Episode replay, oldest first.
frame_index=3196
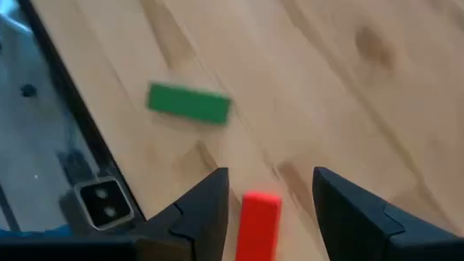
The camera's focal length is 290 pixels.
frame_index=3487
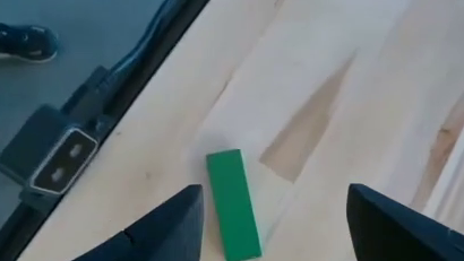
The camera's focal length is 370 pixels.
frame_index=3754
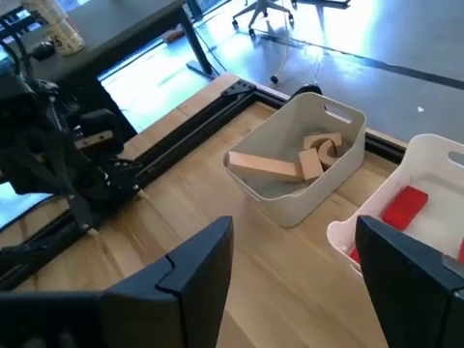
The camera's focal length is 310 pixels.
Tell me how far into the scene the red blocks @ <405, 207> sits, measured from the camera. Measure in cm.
About 38.9 centimeters.
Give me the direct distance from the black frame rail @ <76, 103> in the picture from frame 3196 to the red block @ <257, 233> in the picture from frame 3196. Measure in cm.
About 23.5 centimeters.
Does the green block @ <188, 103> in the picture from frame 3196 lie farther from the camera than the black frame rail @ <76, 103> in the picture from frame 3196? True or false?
False.
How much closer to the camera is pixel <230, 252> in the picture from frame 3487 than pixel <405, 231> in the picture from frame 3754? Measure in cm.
13.6 centimeters.
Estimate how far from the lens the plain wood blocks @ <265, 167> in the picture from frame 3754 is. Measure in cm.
About 48.6 centimeters.
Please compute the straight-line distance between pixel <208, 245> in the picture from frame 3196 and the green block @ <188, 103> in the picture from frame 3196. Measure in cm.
About 18.6 centimeters.
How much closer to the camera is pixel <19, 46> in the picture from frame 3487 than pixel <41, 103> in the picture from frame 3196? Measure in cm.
57.9 centimeters.
